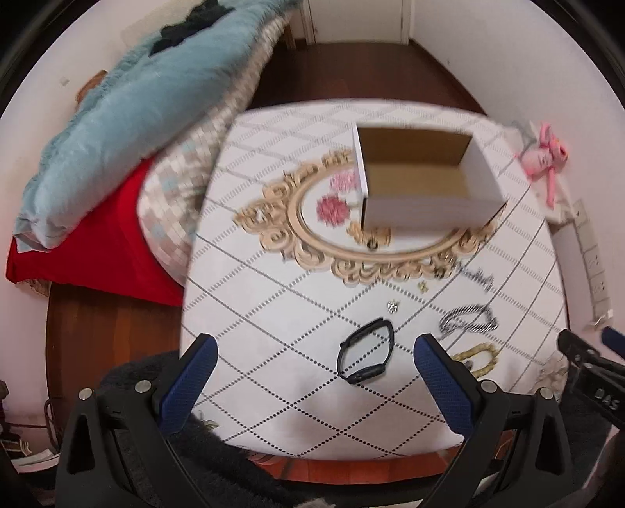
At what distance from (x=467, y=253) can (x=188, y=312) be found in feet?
1.199

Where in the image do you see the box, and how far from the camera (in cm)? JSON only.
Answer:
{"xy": [422, 183], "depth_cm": 29.7}

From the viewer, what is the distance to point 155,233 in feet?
1.056

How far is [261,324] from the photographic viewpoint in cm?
26.2

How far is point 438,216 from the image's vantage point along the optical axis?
248 mm

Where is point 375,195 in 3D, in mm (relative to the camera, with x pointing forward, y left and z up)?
(222, -59, 68)

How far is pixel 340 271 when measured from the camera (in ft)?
0.895

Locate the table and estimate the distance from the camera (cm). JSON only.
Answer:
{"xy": [273, 296], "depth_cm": 27.1}

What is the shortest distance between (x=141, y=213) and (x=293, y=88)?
127.5cm

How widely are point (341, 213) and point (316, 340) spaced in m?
0.157

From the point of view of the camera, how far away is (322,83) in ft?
3.702

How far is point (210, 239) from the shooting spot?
0.309 meters

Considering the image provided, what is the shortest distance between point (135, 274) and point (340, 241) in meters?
0.417

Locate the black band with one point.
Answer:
[367,356]

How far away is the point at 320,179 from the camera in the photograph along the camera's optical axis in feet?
1.052

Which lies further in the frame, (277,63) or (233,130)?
(277,63)

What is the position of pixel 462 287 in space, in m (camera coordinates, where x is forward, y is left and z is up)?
(0.247, -0.177, -0.027)

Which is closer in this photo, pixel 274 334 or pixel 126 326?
pixel 274 334

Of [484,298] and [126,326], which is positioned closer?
[484,298]

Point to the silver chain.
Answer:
(468, 320)

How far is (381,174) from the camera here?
30.9 cm
